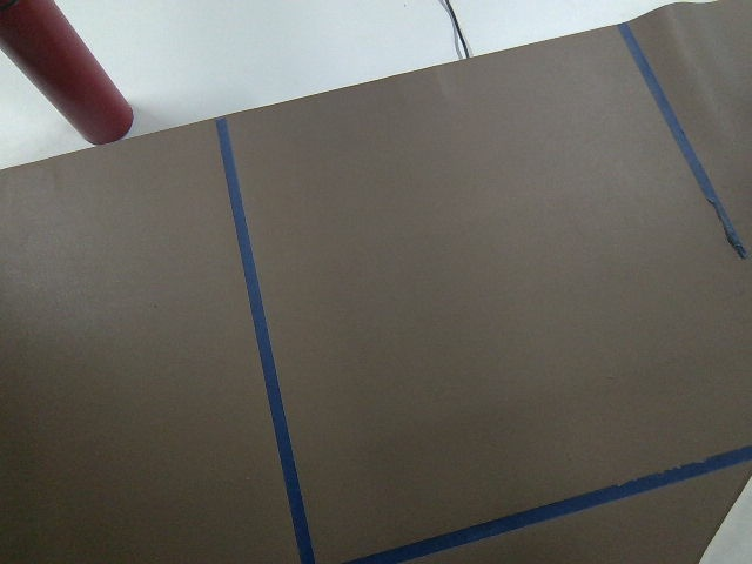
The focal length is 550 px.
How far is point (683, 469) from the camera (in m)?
0.403
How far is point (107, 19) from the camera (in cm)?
68.3
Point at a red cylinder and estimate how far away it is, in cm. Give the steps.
Position in the image: (59, 59)
Edge pixels: (36, 87), (88, 49)
Span in pixels = sqrt((88 - 36)^2 + (87 - 49)^2) = 64 px
True span: about 6.1 cm
Distance from the camera = focal length * true span / span in pixels = 550 * 6.1 / 64 = 52.4 cm
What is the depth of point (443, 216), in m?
0.474
